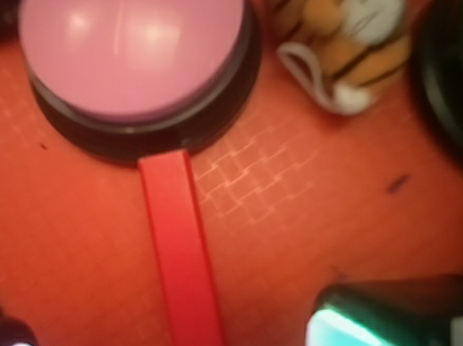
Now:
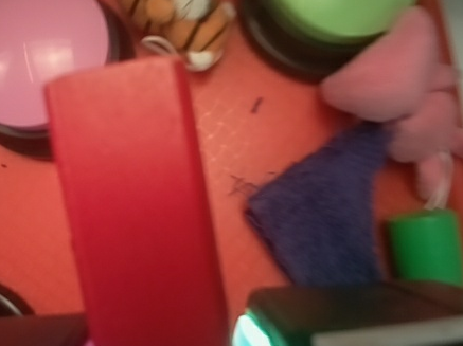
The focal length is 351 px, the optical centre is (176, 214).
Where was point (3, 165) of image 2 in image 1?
[43, 146]
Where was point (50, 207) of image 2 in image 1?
[80, 220]
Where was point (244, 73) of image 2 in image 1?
[393, 136]
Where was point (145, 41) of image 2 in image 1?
[283, 52]
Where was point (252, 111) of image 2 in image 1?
[389, 190]
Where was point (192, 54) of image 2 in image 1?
[341, 89]
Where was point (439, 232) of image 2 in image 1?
out of view
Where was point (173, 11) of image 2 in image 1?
[339, 22]
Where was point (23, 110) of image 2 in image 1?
[90, 86]
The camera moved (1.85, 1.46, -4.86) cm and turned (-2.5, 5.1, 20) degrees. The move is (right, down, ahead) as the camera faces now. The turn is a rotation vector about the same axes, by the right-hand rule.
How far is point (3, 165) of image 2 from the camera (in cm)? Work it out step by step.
In image 1: (43, 146)
Lens distortion: small
Corrected for the turn = (43, 146) rotated by (2.5, -5.1, -20) degrees = (-14, 185)
Parallax in y = 185 - 165 = 20 px
Pixels from centre = 185 - 214 = -29 px
Depth = (focal length * move down - pixels from centre * move ahead) / parallax = (351 * 1.46 - (-29) * (-4.86)) / 20 = (512.46 - 140.94) / 20 = 371.52 / 20 = 18.6 cm
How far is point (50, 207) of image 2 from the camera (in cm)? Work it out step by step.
In image 1: (80, 220)
Lens distortion: small
Corrected for the turn = (80, 220) rotated by (2.5, -5.1, -20) degrees = (52, 244)
Parallax in y = 244 - 207 = 37 px
Pixels from centre = 244 - 214 = 30 px
Depth = (focal length * move down - pixels from centre * move ahead) / parallax = (351 * 1.46 - 30 * (-4.86)) / 37 = (512.46 - (-145.8)) / 37 = 658.26 / 37 = 17.8 cm
